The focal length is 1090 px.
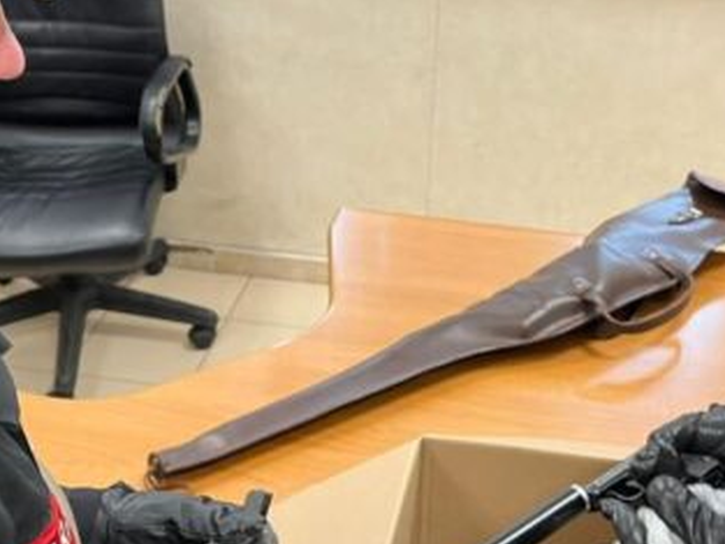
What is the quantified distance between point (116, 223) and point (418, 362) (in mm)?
1176

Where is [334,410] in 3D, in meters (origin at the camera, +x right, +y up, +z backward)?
(-0.04, -0.19, -1.49)

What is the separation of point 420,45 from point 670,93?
2.27 ft

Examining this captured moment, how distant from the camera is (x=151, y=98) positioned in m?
2.56

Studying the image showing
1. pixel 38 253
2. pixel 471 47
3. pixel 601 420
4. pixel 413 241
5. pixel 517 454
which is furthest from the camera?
pixel 471 47

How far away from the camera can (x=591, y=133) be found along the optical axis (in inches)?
117

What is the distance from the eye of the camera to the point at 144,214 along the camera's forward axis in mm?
2574

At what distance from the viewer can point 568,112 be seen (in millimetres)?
2951

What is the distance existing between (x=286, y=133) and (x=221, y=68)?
26cm

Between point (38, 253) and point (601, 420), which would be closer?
point (601, 420)

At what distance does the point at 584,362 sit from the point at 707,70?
1487mm

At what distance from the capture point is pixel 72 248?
8.09ft

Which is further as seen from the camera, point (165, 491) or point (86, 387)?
point (86, 387)

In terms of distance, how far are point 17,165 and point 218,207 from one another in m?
0.73

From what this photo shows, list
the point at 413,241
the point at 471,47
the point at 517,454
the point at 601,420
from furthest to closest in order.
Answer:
the point at 471,47
the point at 413,241
the point at 601,420
the point at 517,454

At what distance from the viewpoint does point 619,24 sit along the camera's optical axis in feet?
9.20

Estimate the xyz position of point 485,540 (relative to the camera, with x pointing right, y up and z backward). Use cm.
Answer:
(14, -31, -126)

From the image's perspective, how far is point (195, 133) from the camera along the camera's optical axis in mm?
2695

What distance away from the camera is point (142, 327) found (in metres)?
3.20

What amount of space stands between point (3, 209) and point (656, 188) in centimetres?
170

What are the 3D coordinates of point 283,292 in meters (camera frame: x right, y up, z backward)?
(-0.23, -0.06, -3.36)

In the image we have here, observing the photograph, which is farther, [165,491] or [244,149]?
[244,149]

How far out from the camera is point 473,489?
4.01 feet
